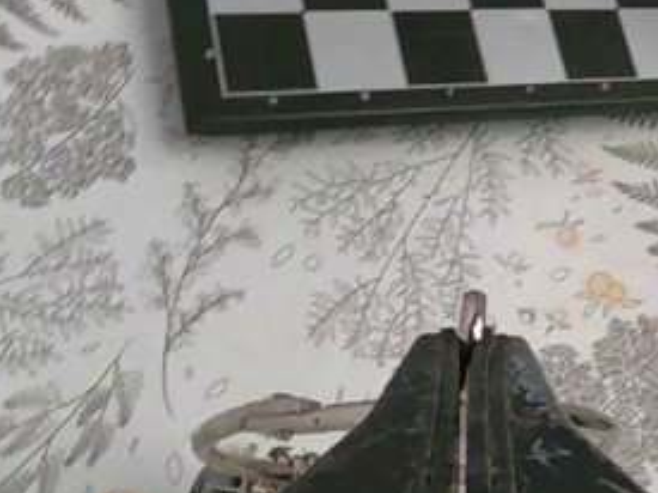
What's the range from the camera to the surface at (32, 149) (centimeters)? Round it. 39
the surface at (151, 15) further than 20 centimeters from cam yes
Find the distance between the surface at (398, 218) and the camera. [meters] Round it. 0.41
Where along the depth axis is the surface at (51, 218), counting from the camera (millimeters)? 380
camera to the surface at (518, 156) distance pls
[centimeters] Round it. 43
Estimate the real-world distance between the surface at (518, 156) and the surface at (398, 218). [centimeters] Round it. 6
